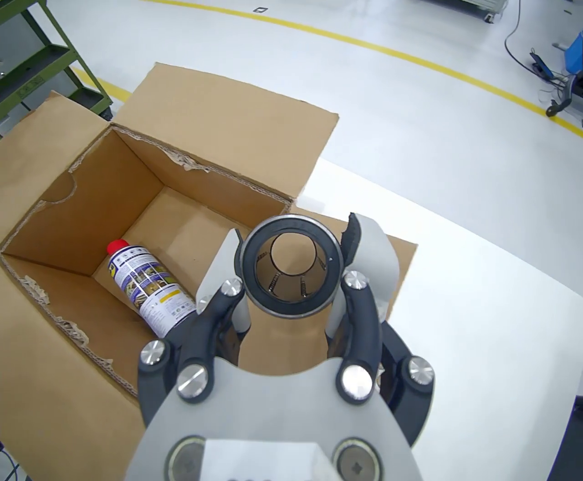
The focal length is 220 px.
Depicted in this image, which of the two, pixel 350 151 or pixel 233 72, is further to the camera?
pixel 233 72

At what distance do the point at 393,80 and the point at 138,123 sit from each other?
1.821m

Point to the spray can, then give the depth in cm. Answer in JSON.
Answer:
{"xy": [150, 292], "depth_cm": 30.6}

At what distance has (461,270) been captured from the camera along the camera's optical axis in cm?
34.5

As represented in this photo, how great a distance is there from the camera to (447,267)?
350 millimetres

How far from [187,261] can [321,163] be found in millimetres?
322

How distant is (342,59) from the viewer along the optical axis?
1639mm

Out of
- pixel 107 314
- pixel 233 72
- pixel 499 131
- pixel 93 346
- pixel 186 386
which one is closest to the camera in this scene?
pixel 186 386

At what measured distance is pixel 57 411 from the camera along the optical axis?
174 millimetres

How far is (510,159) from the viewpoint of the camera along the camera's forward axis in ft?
3.765

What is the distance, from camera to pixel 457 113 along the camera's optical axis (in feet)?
4.336

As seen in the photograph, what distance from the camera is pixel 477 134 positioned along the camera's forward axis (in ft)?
4.071

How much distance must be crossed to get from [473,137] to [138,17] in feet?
11.644

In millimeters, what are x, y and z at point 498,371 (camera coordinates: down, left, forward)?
(208, -324, 287)

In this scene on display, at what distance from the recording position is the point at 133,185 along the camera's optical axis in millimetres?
390

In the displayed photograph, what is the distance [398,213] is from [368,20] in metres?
2.509

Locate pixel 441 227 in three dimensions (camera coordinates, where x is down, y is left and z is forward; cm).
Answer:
(-0.8, -28.5, 37.5)

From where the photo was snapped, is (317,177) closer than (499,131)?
Yes
